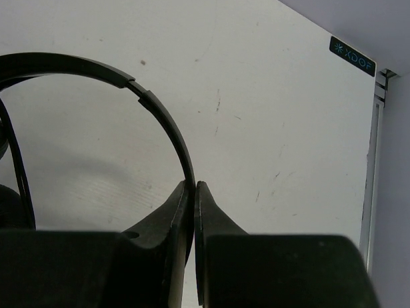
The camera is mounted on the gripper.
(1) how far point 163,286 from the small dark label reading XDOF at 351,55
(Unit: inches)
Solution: ~21.0 in
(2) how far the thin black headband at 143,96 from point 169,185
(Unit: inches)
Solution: ~8.2 in
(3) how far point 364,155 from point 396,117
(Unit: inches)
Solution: ~5.1 in
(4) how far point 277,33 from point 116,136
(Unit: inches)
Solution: ~12.0 in
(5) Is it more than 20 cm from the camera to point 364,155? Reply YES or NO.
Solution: YES
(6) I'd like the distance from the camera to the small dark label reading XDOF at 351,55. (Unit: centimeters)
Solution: ~47.5 cm
